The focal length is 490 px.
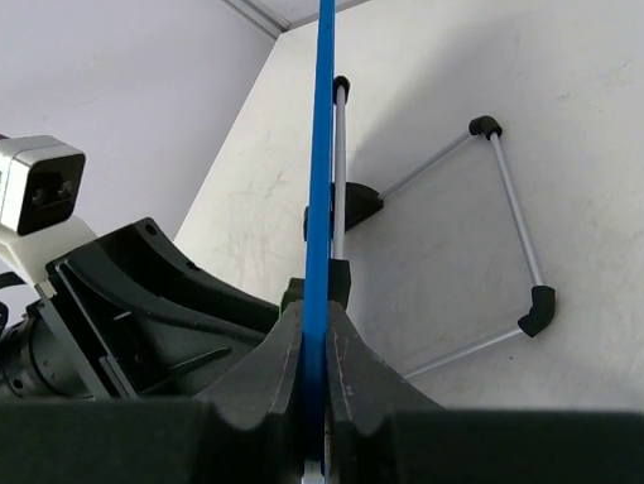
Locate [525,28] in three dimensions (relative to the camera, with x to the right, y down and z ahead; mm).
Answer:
(142, -148, 346)

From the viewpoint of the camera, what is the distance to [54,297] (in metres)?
0.234

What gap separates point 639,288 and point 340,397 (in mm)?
195

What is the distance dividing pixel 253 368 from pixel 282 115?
0.583 meters

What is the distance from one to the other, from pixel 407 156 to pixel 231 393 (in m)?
0.337

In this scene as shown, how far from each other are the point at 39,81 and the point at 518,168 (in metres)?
0.676

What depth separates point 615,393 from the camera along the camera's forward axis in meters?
0.205

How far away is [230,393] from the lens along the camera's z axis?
0.079m

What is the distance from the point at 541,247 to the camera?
0.863 feet

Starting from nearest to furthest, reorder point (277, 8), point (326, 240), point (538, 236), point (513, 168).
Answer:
point (326, 240)
point (538, 236)
point (513, 168)
point (277, 8)

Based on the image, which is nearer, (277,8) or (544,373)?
(544,373)

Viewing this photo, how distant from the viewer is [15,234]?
0.236m

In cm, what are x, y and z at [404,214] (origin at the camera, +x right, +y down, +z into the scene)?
(6.1, -2.0, 36.5)

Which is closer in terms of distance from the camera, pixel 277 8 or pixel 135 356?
pixel 135 356

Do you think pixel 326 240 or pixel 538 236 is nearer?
pixel 326 240

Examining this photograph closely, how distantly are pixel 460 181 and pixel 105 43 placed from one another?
61.7 centimetres

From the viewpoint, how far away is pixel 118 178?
0.772 metres

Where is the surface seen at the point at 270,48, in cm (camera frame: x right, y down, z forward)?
(-8.6, -32.4, 83.5)

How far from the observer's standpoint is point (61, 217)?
25.9 centimetres

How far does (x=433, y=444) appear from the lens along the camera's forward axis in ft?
0.101

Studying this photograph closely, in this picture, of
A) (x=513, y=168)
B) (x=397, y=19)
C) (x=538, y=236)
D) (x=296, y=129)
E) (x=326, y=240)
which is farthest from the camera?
(x=296, y=129)

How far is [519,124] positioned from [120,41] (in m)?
0.635

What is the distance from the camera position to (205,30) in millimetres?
782
